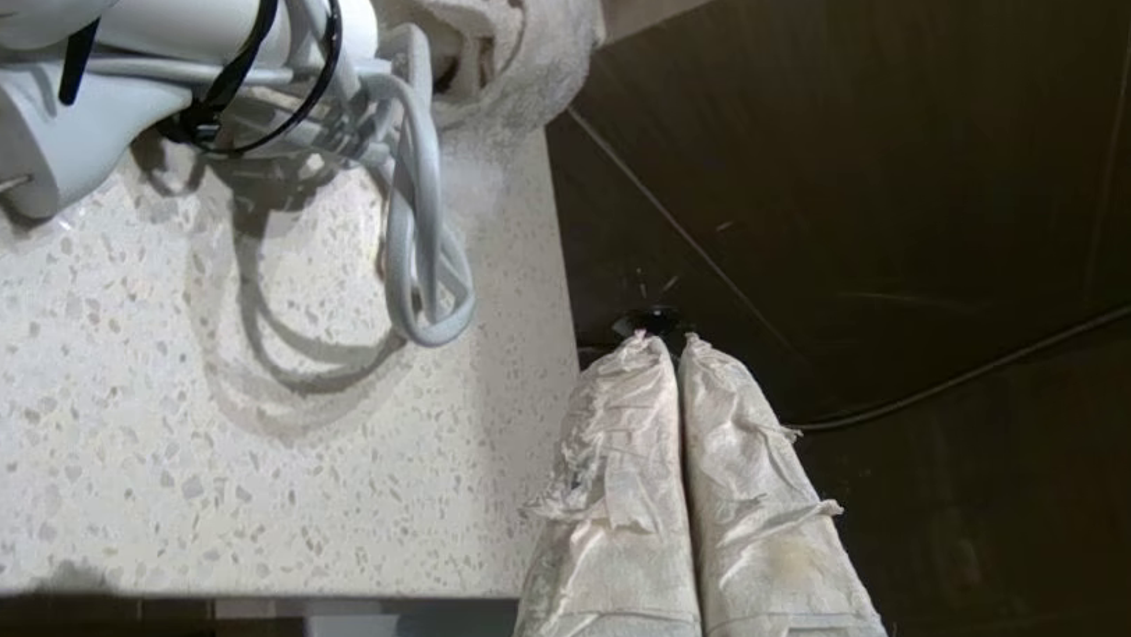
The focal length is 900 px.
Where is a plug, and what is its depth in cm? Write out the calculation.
Location: (50, 144)
Edges: (54, 61), (58, 212)
Size in the image = sqrt((58 - 54)^2 + (212 - 61)^2) = 151 px
True size ≈ 2.9 cm
Depth = focal length * true size / size in the image = 900 * 2.9 / 151 = 17.3 cm
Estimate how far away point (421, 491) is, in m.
0.293
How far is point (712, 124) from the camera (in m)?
0.542
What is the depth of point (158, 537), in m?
0.198
